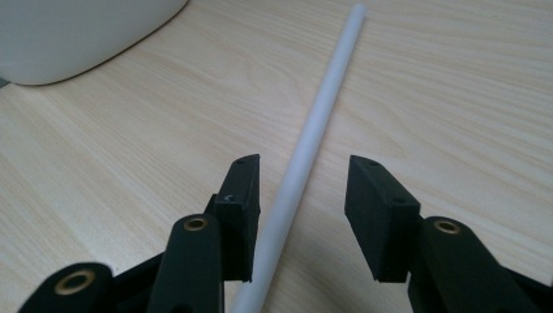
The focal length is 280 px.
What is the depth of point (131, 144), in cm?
16.9
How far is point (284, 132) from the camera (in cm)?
16.4
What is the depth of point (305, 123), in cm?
16.0
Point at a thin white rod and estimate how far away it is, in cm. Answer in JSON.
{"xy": [326, 98], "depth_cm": 17.2}
